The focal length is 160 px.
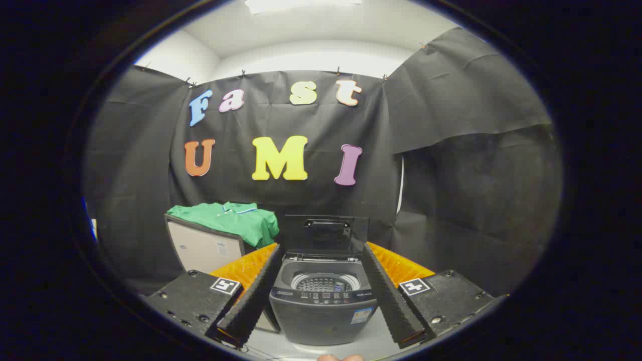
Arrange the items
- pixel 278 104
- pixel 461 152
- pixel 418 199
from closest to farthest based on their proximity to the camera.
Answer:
1. pixel 461 152
2. pixel 418 199
3. pixel 278 104

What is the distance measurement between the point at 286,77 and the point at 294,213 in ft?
3.77

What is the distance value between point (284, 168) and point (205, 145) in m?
0.67

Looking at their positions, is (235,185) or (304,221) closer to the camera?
(304,221)

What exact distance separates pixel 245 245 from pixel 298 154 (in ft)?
2.35

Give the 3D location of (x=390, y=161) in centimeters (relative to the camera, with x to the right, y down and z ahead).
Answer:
(41.3, -15.6, 96.4)

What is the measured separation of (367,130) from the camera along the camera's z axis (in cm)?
100.9

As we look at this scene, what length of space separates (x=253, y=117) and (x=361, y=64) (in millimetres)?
1043

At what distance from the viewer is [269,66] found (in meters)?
0.95

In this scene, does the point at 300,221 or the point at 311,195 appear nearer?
the point at 300,221

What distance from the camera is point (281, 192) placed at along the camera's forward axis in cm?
98.6

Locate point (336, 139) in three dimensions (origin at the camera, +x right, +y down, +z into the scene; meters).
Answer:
(0.071, -0.313, 0.994)

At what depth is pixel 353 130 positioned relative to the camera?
0.99 meters

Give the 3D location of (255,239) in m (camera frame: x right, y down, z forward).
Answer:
(-0.200, 0.185, 0.400)

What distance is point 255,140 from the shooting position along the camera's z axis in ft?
3.07

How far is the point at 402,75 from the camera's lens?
29.24 inches

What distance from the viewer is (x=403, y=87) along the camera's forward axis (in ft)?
2.50

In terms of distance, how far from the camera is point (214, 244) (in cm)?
35.3

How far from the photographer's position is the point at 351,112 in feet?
3.27

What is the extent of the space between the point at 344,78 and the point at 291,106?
49.2cm

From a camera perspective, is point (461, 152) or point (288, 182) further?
point (288, 182)

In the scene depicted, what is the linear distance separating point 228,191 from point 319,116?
84.2 cm

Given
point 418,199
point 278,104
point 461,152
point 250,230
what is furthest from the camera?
point 278,104
